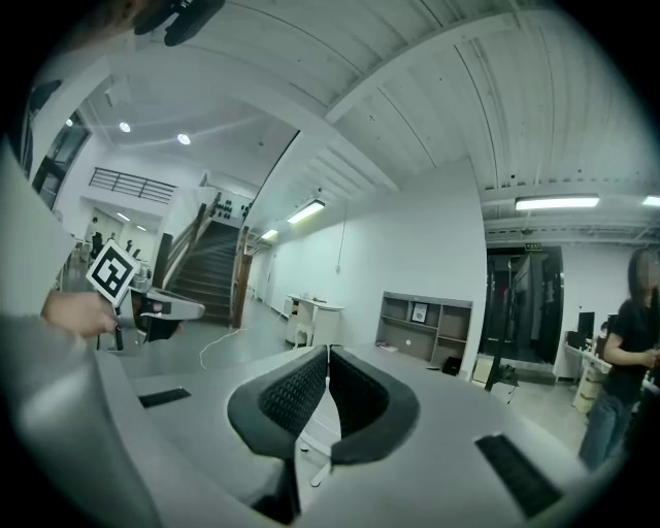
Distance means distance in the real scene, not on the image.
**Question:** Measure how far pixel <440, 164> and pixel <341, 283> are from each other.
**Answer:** Roughly 7.0 feet

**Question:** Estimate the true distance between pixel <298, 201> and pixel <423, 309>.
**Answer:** Roughly 9.9 feet

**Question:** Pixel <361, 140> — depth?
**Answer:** Roughly 4.7 feet

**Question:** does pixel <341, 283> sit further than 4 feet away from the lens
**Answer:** Yes

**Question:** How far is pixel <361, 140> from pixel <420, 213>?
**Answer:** Roughly 3.5 feet

